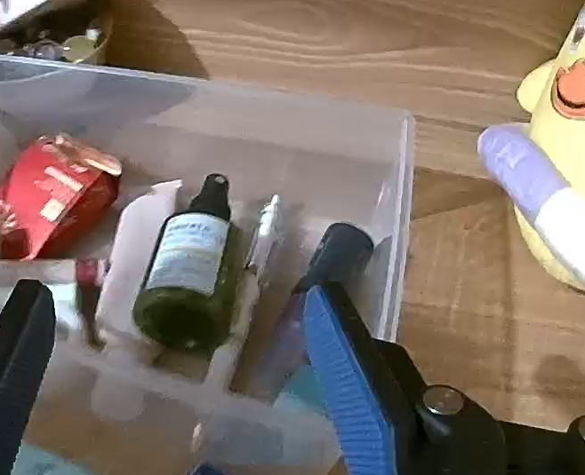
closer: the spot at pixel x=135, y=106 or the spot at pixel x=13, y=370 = The spot at pixel x=13, y=370.
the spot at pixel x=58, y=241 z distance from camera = 27.0cm.
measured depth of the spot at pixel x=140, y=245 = 26.9cm.
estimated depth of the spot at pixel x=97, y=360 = 16.1cm.
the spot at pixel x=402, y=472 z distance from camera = 7.3cm.
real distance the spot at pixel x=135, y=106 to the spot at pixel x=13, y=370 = 22.4cm.
